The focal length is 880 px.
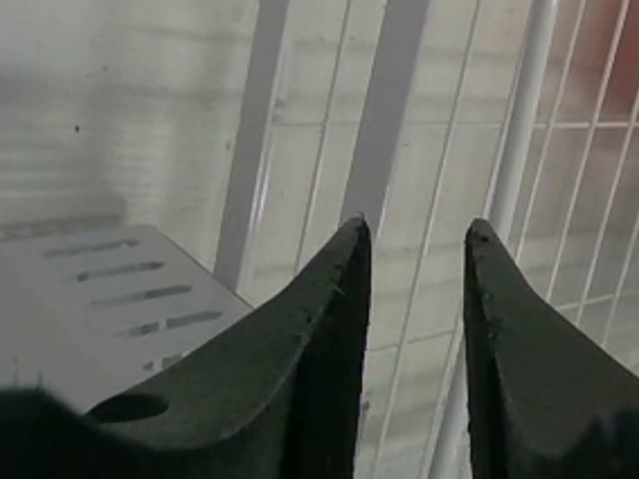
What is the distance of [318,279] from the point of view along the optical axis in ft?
0.397

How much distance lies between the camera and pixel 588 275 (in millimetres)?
448

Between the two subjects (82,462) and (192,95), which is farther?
(192,95)

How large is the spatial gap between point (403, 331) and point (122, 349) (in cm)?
17.9

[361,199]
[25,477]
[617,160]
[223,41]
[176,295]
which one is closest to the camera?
[25,477]

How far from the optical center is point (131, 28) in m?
0.263

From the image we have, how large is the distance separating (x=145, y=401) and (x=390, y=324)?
0.988 feet

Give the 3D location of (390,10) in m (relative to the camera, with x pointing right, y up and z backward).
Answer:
(0.016, 0.051, -0.192)

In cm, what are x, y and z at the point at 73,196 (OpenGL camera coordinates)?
(-7.2, 1.4, -27.5)

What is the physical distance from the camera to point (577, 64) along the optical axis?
38.0cm

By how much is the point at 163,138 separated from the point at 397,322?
0.473ft

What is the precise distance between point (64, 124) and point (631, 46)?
26.6cm

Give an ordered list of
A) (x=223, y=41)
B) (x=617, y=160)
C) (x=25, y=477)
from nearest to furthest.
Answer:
(x=25, y=477) < (x=223, y=41) < (x=617, y=160)

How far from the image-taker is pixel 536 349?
0.090 m

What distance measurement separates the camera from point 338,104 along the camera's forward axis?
0.315 meters

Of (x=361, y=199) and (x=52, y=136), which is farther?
(x=52, y=136)

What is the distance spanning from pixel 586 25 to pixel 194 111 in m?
0.189

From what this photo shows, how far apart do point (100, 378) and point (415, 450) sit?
241mm

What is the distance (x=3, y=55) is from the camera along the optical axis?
0.811 feet

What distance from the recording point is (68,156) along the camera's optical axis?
269mm

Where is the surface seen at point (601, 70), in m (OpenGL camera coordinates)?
(0.132, 0.079, -0.394)

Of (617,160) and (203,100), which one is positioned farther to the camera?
(617,160)

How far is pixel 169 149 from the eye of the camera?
0.941 ft
